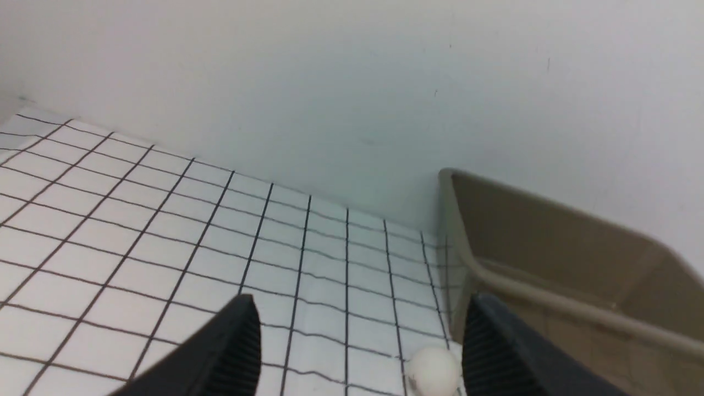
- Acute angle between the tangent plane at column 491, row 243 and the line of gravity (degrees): 8
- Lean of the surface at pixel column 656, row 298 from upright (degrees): 10
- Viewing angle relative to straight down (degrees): 64
